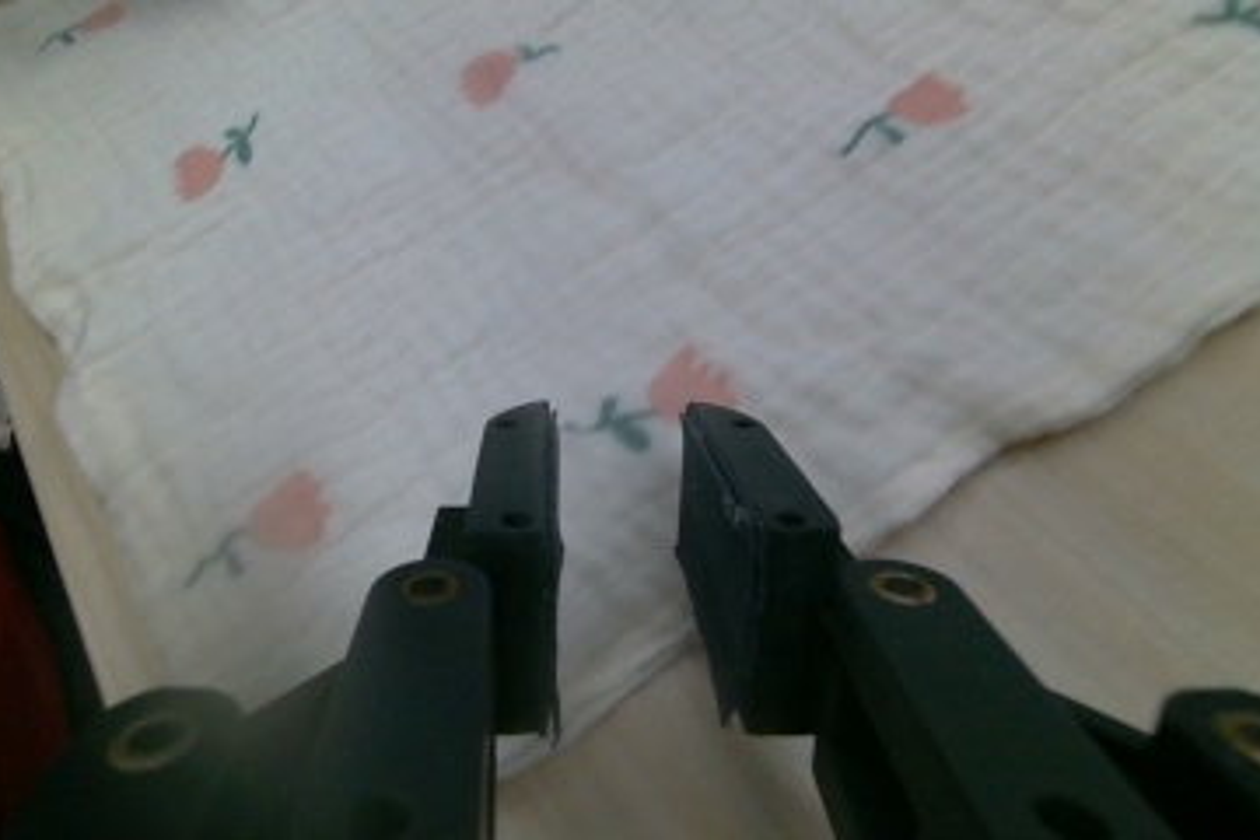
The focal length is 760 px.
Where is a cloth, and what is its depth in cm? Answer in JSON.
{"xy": [512, 229], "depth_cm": 17.2}
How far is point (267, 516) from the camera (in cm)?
14.8
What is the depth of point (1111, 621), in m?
0.107
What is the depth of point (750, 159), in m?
0.168
